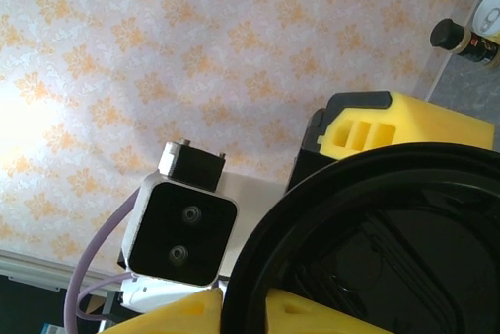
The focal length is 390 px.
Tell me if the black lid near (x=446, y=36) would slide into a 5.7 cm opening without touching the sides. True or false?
true
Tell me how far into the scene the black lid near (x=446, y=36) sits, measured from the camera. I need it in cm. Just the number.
53.8
